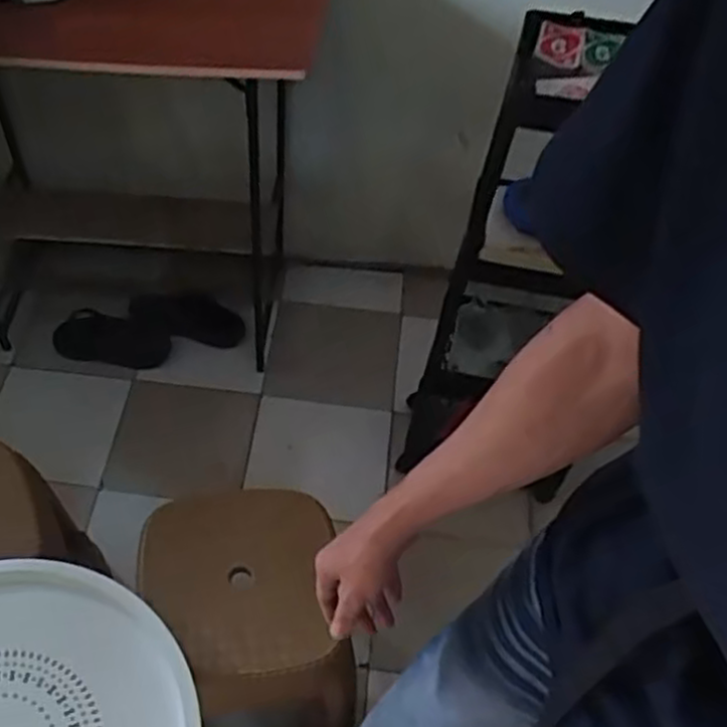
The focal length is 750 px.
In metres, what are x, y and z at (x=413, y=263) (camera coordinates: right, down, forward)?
(0.109, -0.224, 1.906)

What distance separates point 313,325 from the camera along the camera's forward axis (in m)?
1.73

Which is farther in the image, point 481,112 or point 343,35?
point 481,112

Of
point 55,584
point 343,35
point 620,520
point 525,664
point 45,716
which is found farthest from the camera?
point 343,35

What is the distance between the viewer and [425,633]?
1301 millimetres

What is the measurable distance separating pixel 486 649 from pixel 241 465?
96.6 cm

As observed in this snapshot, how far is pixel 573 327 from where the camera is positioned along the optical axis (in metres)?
0.47

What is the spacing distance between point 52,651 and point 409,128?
1.28 meters

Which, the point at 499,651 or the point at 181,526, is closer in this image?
the point at 499,651

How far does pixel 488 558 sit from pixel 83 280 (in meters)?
1.00

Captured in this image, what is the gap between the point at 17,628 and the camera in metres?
0.80

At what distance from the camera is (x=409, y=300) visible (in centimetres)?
178.4

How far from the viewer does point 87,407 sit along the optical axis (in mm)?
1578

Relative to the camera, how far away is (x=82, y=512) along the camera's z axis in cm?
138.7

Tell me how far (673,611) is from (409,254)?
1524 mm

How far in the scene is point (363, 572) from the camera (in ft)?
2.03

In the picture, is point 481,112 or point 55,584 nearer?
point 55,584

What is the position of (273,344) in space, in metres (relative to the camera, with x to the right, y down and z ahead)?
(-0.205, -0.036, 1.682)

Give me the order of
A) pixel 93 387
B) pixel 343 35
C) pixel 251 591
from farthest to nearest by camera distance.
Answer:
1. pixel 93 387
2. pixel 343 35
3. pixel 251 591

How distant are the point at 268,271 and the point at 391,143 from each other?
363 millimetres

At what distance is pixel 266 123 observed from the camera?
143.4cm

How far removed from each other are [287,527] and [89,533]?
591mm

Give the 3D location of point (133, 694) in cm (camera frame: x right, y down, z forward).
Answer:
(-26.1, 37.7, 78.7)
